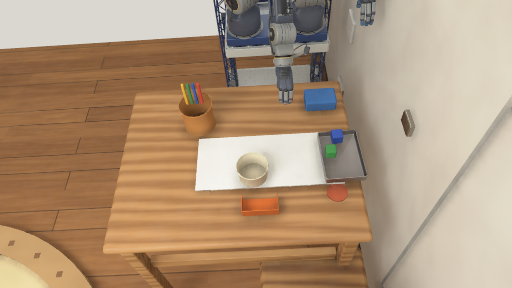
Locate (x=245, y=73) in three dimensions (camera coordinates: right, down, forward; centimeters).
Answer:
(-6.9, -46.2, 252.5)

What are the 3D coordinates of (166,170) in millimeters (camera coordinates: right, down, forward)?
(-322, 95, 1385)

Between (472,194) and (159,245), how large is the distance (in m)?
0.891

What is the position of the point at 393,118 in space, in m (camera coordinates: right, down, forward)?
(0.464, -0.086, 1.302)

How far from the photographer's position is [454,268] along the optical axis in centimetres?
95.3

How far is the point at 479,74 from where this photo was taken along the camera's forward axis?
76.9cm

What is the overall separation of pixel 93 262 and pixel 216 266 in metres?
0.651

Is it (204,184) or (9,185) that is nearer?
(204,184)

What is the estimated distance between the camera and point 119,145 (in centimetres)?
246.2

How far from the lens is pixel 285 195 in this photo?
1299 mm

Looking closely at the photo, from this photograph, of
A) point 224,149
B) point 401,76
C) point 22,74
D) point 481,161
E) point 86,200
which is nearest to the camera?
point 481,161

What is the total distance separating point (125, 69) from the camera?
2.880 metres

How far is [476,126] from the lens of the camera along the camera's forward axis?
0.791 meters

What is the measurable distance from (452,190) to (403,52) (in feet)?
1.505

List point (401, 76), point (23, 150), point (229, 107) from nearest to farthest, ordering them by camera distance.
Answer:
1. point (401, 76)
2. point (229, 107)
3. point (23, 150)

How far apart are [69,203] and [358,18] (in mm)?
1855

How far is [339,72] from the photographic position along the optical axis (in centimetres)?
218.1

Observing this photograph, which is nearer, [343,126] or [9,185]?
[343,126]

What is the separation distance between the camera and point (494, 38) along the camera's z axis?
28.07 inches

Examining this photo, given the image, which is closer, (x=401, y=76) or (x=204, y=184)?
(x=401, y=76)

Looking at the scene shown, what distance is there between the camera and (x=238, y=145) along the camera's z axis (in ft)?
4.657

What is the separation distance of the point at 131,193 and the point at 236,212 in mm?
377

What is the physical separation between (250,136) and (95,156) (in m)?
1.396
